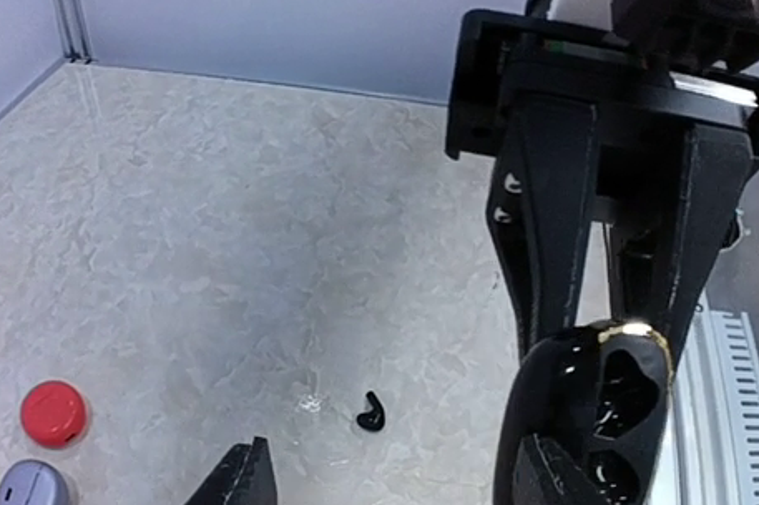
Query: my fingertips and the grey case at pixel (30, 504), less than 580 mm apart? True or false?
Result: True
